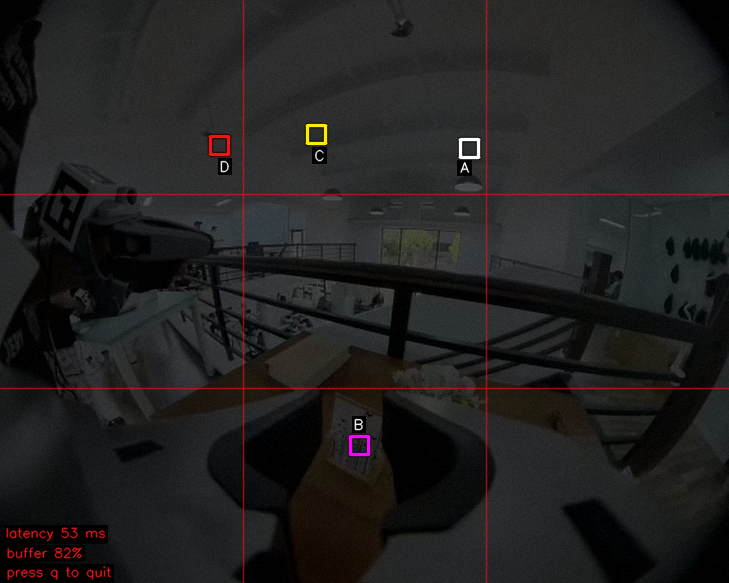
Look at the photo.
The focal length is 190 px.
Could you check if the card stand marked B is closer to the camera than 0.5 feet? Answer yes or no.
no
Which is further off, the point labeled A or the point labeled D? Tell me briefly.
Probably the point labeled A.
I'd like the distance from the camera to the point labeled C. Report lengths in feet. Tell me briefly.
Approximately 12.4 feet.
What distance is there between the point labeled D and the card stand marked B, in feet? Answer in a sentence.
They're about 18.6 feet apart.
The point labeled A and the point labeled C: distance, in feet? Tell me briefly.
About 12.1 feet apart.
